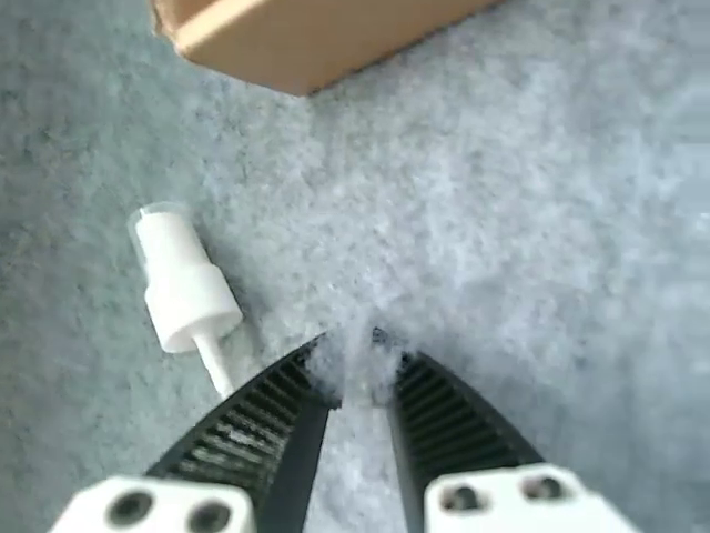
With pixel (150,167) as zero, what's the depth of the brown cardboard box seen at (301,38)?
-68mm.
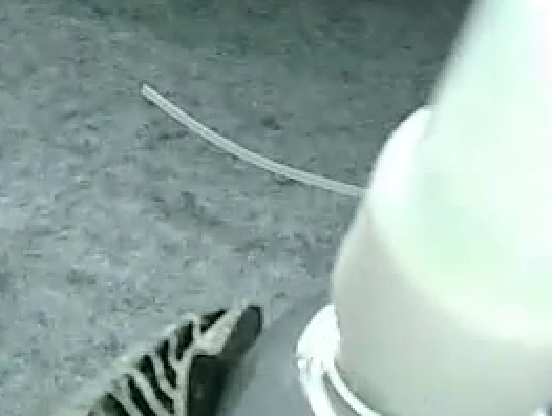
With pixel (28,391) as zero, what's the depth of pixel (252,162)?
65mm.
